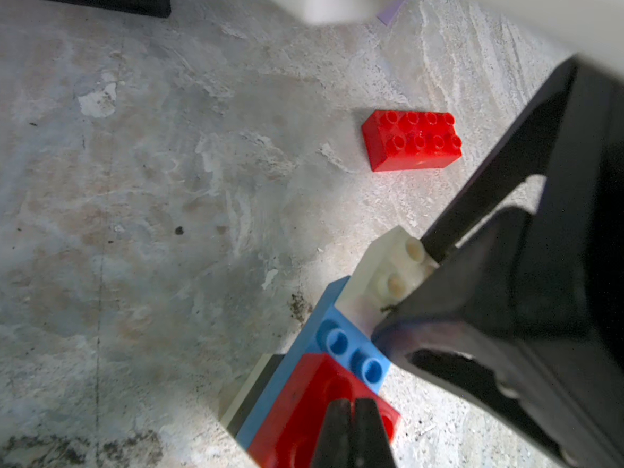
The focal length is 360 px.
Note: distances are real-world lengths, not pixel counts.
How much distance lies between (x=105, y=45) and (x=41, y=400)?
0.494 feet

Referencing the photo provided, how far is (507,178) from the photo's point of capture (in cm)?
10.5

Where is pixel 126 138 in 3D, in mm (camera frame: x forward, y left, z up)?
(178, 87, 43)

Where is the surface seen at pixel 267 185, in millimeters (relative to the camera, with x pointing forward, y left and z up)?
(196, 23, 25)

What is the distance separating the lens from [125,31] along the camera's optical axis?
190mm

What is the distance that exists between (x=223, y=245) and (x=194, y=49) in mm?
106

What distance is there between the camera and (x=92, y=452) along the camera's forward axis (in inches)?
5.79

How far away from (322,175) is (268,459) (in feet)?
0.45

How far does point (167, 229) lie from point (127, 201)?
0.067ft

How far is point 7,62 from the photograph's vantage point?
16.9 cm

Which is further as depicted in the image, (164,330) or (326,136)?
(326,136)

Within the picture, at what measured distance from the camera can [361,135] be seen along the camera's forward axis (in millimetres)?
225

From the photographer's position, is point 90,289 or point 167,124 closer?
point 90,289

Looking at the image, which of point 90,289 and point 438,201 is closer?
point 90,289

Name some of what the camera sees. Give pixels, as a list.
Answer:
- cream brick [390,268]

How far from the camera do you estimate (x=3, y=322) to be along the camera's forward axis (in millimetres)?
148

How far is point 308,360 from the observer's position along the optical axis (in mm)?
123

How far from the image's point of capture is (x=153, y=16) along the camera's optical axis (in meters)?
0.20
